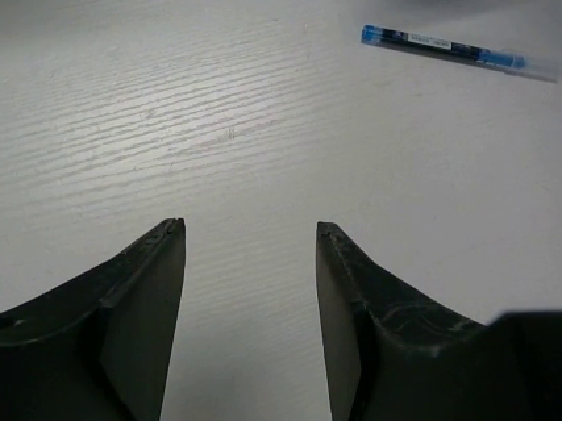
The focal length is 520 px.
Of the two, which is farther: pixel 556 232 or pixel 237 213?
pixel 556 232

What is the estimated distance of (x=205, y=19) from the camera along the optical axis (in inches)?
12.06

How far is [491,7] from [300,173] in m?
0.179

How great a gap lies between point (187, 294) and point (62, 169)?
10.0 cm

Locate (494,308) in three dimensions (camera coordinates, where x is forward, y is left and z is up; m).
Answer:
(0.332, -0.134, -0.061)

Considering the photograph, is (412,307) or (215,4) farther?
(215,4)

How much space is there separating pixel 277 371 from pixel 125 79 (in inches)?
7.50

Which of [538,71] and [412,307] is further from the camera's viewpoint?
[538,71]

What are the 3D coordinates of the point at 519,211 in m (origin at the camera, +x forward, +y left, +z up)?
(0.340, -0.155, 0.000)

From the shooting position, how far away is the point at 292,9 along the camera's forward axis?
12.50 inches

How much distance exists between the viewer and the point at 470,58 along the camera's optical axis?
1.101 feet

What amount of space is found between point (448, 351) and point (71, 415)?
5.2 cm

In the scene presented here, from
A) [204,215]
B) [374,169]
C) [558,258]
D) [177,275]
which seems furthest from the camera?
[558,258]

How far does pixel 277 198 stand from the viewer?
1.012 feet

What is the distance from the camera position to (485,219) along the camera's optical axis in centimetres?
33.5

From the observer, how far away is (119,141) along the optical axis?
292 mm

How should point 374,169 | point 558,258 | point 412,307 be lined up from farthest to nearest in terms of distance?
point 558,258
point 374,169
point 412,307

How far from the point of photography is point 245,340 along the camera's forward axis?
0.985 ft

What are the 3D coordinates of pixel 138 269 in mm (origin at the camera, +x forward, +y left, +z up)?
(104, 29, -12)

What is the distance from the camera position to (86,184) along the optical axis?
0.942 ft

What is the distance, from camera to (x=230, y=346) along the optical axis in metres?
0.298

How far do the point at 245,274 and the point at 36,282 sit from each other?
115 mm
